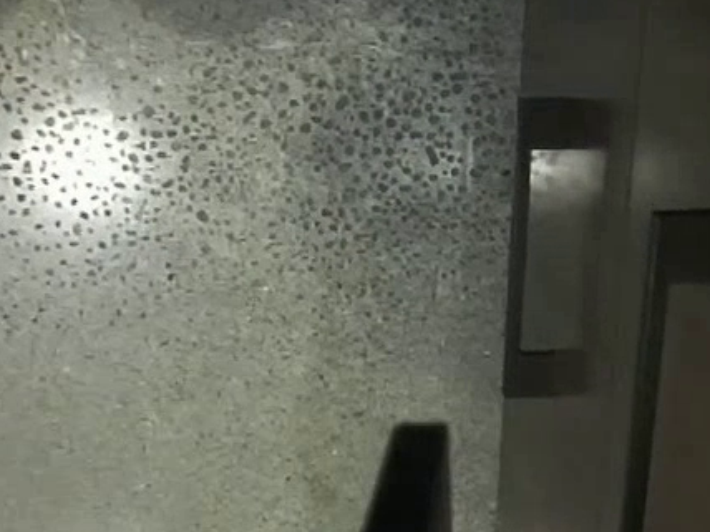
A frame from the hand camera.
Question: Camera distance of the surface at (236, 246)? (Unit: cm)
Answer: ~108.8 cm.

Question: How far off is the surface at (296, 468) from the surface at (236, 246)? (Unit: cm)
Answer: ~23.0 cm.

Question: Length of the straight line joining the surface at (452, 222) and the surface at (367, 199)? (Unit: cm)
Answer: ~7.9 cm.

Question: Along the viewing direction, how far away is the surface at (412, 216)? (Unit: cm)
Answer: ~108.9 cm.

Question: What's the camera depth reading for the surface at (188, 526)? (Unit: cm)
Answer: ~118.5 cm.

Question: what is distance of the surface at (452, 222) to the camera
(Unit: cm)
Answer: ~109.3 cm.

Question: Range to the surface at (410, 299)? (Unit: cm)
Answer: ~111.6 cm.

